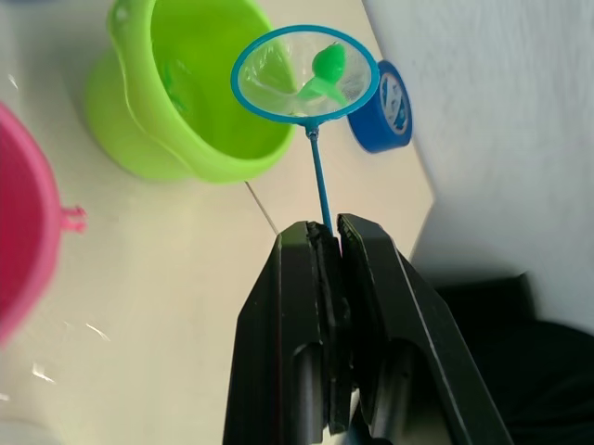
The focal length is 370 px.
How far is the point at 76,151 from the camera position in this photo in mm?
221

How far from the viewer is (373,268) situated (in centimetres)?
6.6

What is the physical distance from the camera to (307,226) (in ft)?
0.285

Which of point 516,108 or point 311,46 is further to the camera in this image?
point 516,108

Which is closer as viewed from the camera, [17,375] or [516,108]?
[17,375]

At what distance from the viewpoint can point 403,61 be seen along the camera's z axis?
0.614 meters

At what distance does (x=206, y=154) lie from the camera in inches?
7.52

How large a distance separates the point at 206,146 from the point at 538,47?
0.567m

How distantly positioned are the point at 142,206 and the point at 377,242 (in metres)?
0.217

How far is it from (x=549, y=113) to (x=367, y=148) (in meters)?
0.316

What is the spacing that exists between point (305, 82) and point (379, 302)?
0.523 feet

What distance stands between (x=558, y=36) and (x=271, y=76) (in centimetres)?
52.7

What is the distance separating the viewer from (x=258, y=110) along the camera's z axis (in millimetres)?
191

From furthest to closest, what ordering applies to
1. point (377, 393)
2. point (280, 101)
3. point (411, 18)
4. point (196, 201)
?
point (411, 18) → point (196, 201) → point (280, 101) → point (377, 393)

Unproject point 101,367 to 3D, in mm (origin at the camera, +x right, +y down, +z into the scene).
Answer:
(-120, 92, 223)

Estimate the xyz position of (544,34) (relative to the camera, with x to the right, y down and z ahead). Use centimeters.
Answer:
(35.6, -26.5, 51.3)

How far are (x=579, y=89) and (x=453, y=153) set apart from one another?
0.673ft

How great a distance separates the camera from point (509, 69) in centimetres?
55.8

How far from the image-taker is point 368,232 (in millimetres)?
78

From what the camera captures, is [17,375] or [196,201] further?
[196,201]

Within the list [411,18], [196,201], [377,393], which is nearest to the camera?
[377,393]

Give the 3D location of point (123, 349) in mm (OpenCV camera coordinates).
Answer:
(-111, 84, 234)

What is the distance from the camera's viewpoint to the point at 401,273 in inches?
2.64
